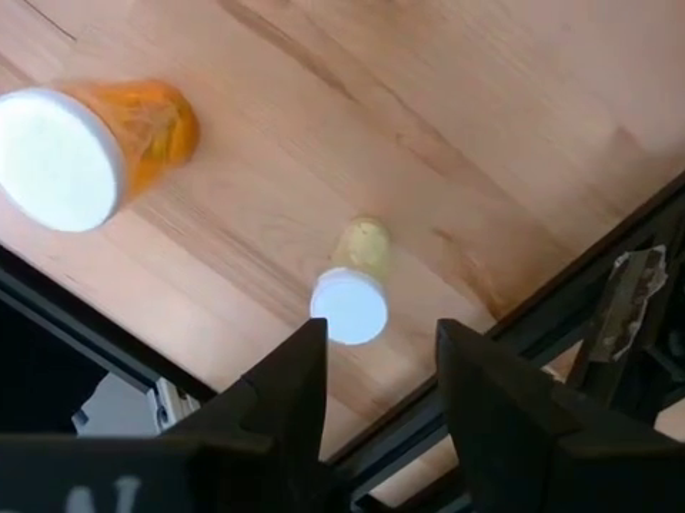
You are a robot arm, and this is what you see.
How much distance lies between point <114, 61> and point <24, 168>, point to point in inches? 2.9
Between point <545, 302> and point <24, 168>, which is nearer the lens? point <24, 168>
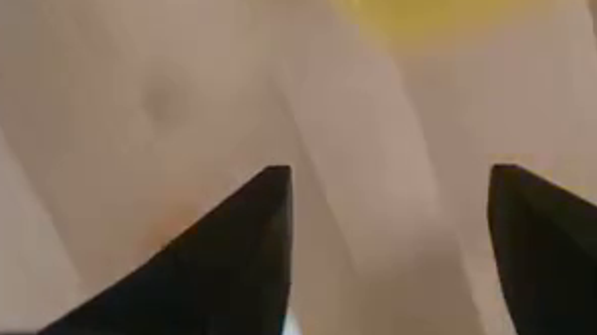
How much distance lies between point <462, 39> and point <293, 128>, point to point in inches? 3.1
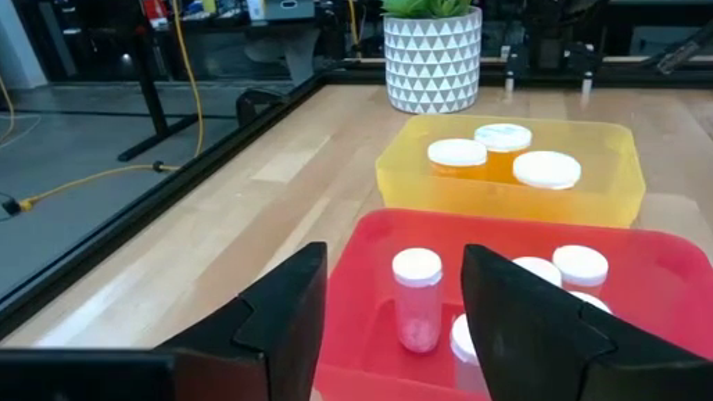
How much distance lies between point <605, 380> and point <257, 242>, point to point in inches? 14.0
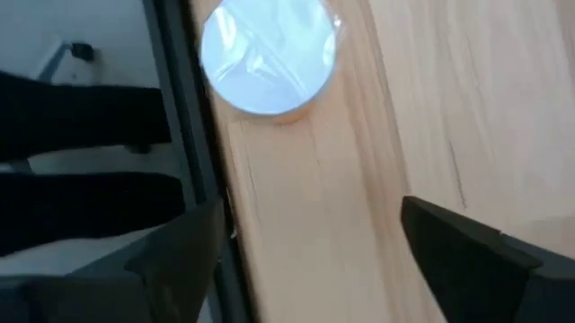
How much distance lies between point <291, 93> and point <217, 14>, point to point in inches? 1.4
